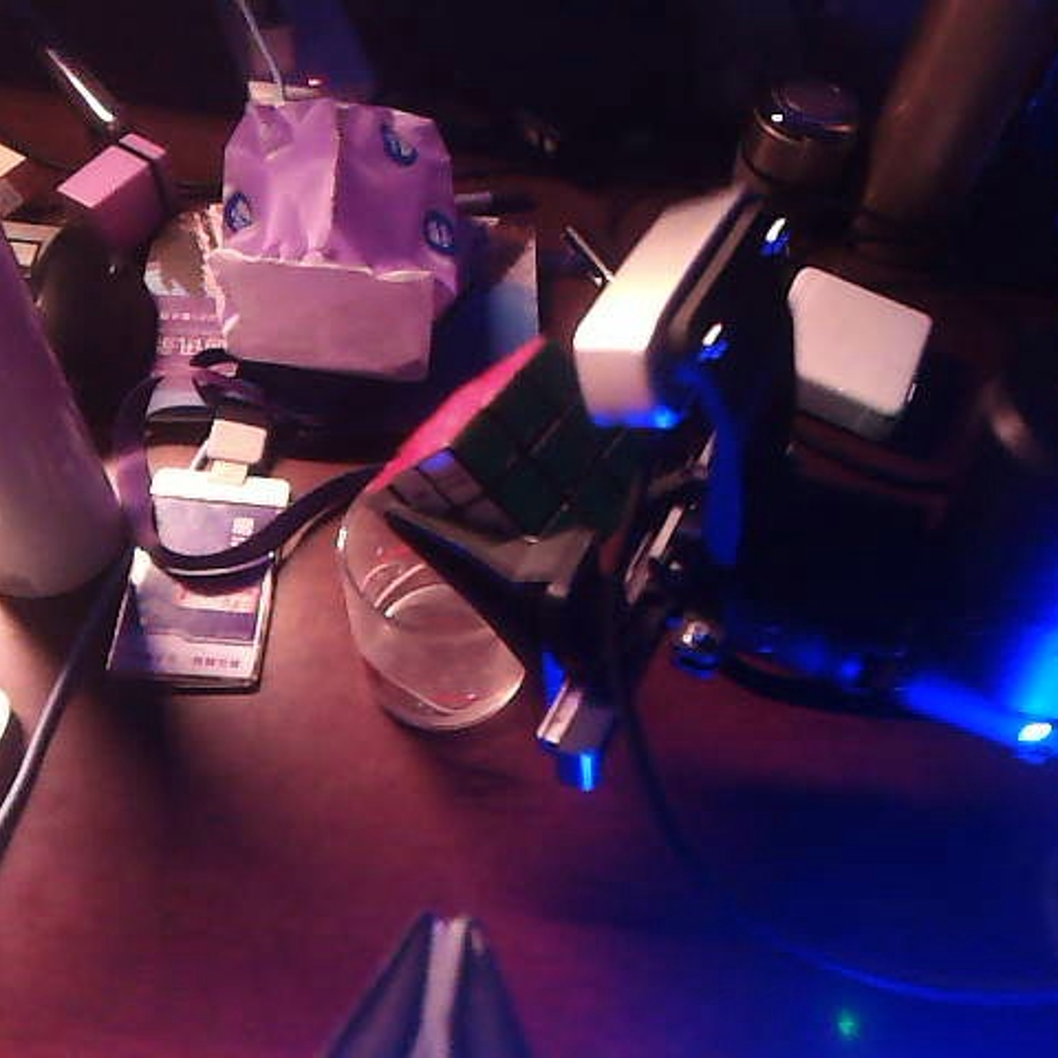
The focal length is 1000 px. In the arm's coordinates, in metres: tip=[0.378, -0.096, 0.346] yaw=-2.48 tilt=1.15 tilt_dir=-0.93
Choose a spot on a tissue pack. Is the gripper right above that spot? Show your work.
Tissue pack: pixel (331, 232)
Spot straight below the gripper: below the image
Error right in the image ≈ -0.078 m
Error up in the image ≈ 0.343 m
Image right, in the arm's axes = (cos(yaw), sin(yaw)) = (cos(-2.48), sin(-2.48)) = (-0.789, -0.614)
Image up, in the arm's axes = (-sin(yaw), cos(yaw)) = (0.614, -0.789)
Move = error right × image right + error up × image up = -0.078 × (-0.789, -0.614) + 0.343 × (0.614, -0.789) = (0.272, -0.223) m
New position = tip + move = (0.378, -0.096) + (0.272, -0.223) = (0.650, -0.319) m
Distance to move = √(0.272² + (-0.223)²) = 0.352 m
Lined up (within 0.02 m)? 0.352 ≥ 0.02, so no
